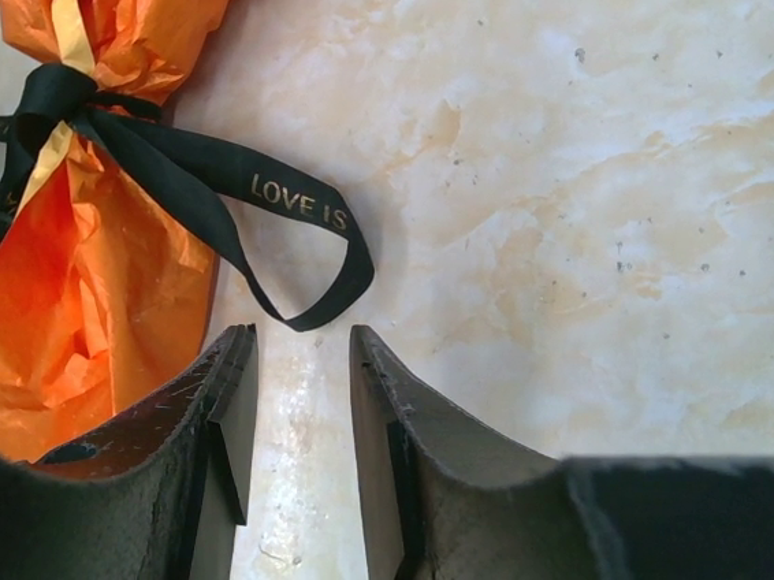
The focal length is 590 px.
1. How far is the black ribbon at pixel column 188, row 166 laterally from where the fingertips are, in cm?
Looks like 5.3 centimetres left.
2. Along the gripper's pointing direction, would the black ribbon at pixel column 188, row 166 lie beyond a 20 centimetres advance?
No.
